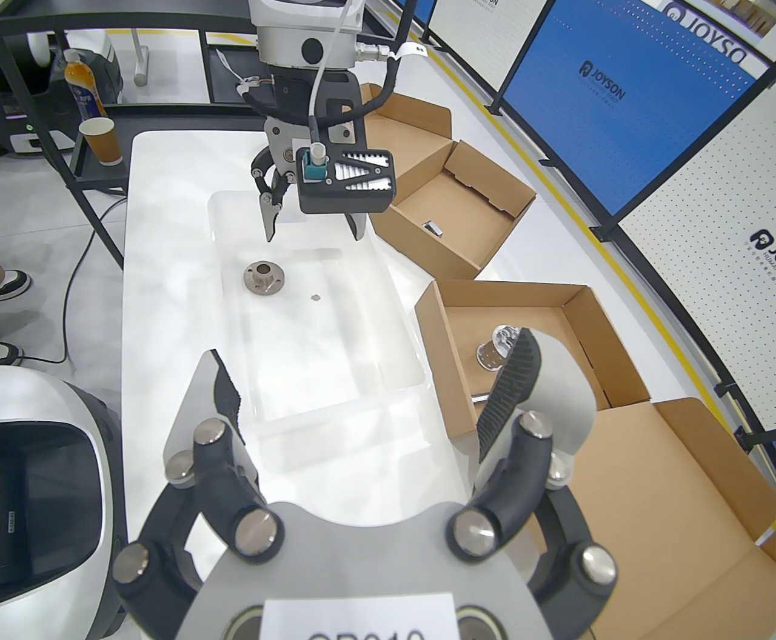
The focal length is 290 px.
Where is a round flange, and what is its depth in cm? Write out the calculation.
Location: (265, 279)
Edge pixels: (244, 277), (284, 277)
Span in pixels = 284 - 244 = 40 px
Actual span ~ 5.3 cm
Distance from the camera = focal length * actual span / span in pixels = 290 * 5.3 / 40 = 38.4 cm
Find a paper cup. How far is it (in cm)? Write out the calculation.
Location: (98, 132)
Edge pixels: (94, 118), (106, 165)
Span in pixels = sqrt((106 - 94)**2 + (165 - 118)**2) = 49 px
Actual span ~ 11.6 cm
Distance from the camera = focal length * actual span / span in pixels = 290 * 11.6 / 49 = 68.7 cm
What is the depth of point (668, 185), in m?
1.367
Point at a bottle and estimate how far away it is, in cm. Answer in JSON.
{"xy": [85, 79], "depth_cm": 64.3}
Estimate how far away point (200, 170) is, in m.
0.470
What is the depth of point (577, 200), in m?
1.689
